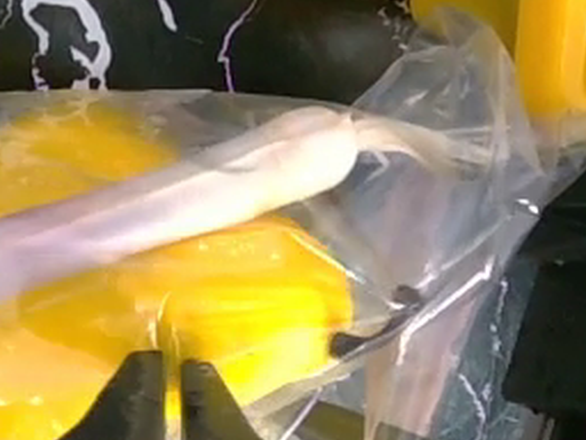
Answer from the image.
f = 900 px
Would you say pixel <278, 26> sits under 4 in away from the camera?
no
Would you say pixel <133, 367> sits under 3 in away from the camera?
no
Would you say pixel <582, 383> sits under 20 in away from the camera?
yes
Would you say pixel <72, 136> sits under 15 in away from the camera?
yes
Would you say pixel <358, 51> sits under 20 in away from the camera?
yes
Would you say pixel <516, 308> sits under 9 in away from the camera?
no
